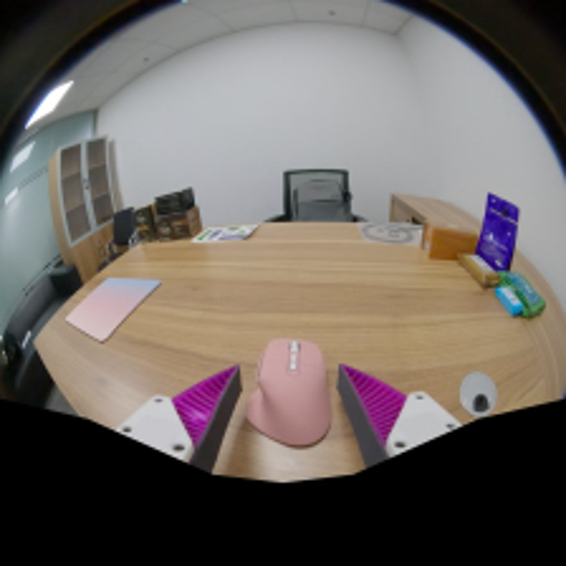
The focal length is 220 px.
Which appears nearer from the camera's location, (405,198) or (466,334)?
(466,334)

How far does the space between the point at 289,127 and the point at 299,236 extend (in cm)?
138.3

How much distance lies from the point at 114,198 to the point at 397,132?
297.8cm

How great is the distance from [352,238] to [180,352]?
0.487 meters

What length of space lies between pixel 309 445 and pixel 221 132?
2.068 meters

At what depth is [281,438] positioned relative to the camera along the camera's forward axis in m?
0.158

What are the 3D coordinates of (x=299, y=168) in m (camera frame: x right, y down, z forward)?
(0.128, -0.920, 1.607)

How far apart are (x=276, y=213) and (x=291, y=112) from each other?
902mm

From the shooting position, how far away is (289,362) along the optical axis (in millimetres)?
200

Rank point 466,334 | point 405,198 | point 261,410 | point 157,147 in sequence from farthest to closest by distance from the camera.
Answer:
1. point 157,147
2. point 405,198
3. point 466,334
4. point 261,410

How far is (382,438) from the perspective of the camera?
0.066m

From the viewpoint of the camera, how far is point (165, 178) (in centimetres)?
181.7

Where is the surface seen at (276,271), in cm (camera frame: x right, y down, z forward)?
(-1.3, -2.2, 43.9)

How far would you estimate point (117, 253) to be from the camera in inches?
75.30

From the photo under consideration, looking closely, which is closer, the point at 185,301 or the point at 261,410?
the point at 261,410

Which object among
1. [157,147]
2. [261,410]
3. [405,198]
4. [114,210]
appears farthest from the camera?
[114,210]

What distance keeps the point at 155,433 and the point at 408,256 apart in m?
0.535

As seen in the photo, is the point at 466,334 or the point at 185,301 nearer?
the point at 466,334

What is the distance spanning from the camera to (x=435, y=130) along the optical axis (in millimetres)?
1088

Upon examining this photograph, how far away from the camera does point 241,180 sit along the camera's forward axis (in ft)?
5.711

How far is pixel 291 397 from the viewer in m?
0.170

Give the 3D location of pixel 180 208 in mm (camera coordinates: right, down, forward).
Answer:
(-345, -248, 656)

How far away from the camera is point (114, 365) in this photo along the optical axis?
238 mm
